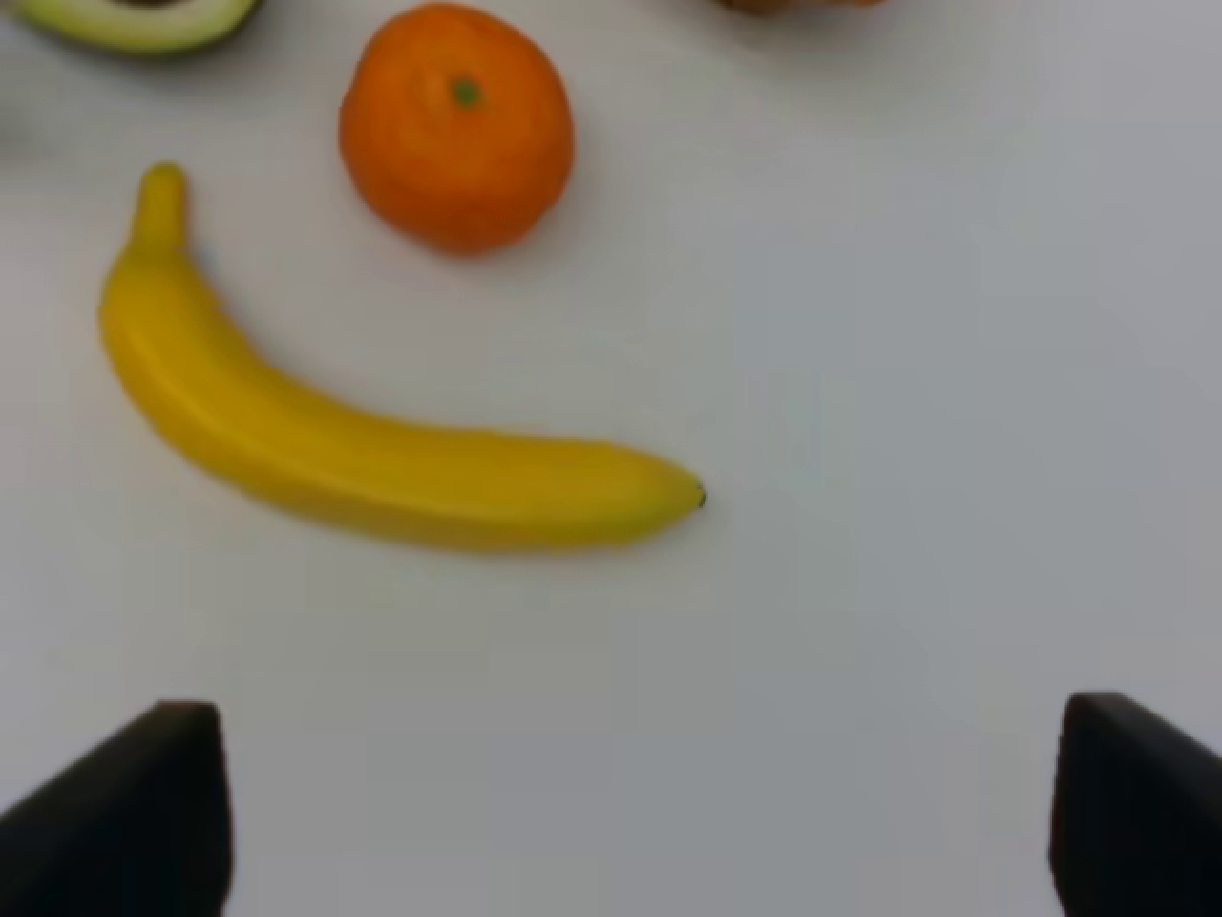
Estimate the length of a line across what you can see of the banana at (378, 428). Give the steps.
True size ≈ 15.9 cm
Edge pixels: (110, 270), (578, 547)
Apparent size = √((578 − 110)² + (547 − 270)²) = 544 px
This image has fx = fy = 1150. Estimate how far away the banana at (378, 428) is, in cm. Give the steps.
Distance from the camera = focal length × true size / apparent size = 1150 × 15.9 / 544 = 33.6 cm
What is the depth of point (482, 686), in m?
0.360
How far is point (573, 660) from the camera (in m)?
0.371
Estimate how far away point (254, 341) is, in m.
0.361
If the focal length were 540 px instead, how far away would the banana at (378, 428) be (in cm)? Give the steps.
Distance from the camera = focal length × true size / apparent size = 540 × 15.9 / 544 = 15.8 cm
